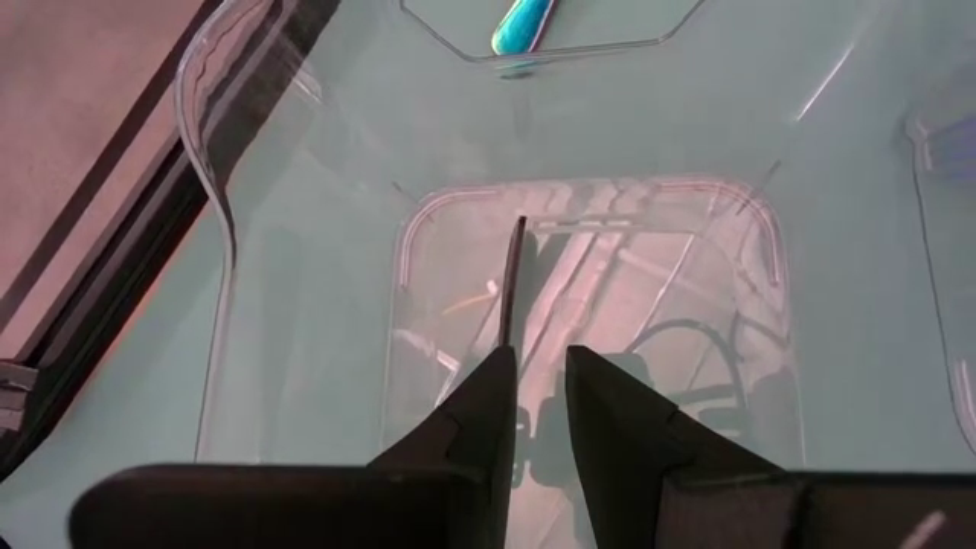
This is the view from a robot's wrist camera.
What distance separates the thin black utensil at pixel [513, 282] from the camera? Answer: Approximately 0.190 meters
